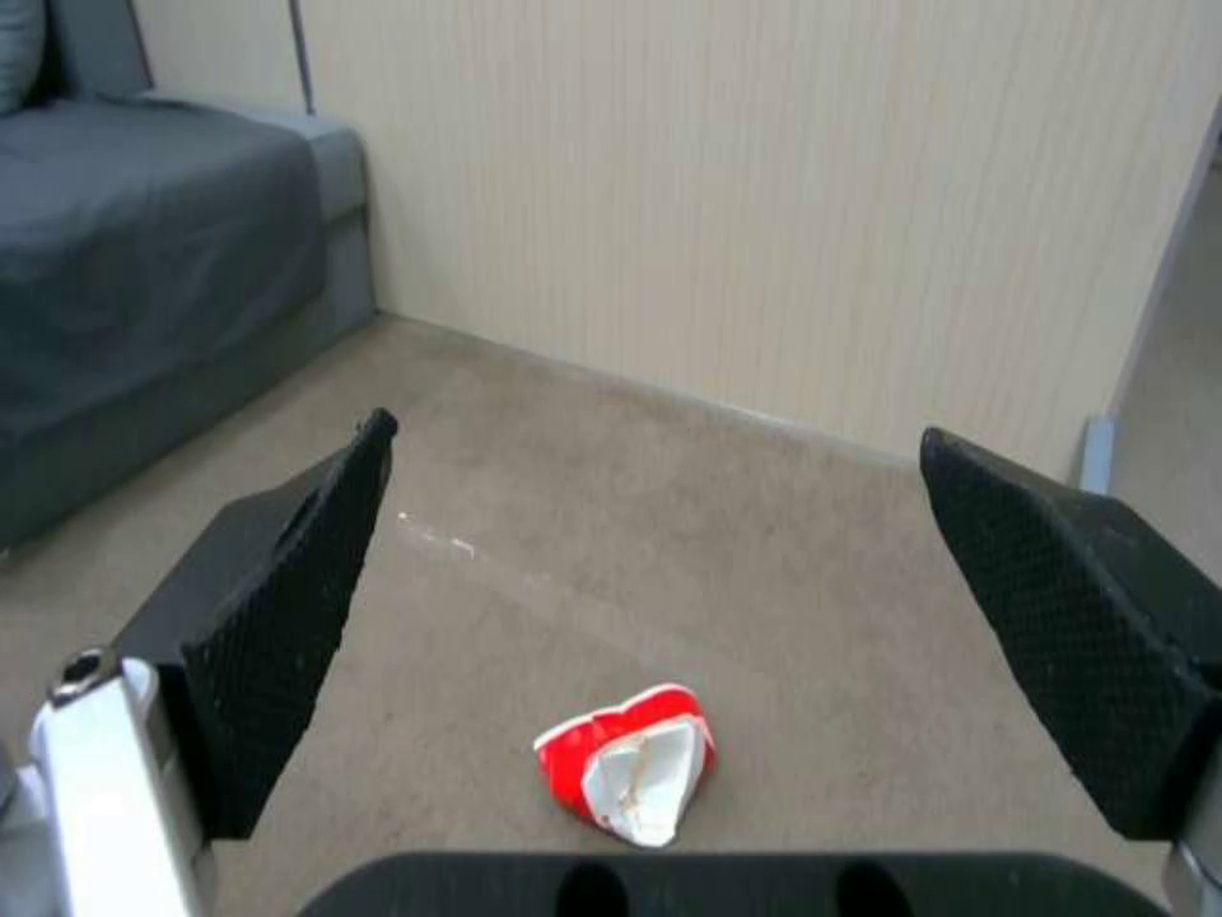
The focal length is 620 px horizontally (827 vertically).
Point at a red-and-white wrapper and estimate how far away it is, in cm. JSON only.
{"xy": [625, 766], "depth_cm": 52.9}
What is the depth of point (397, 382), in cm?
109.7
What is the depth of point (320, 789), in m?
0.564
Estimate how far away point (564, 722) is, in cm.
61.9
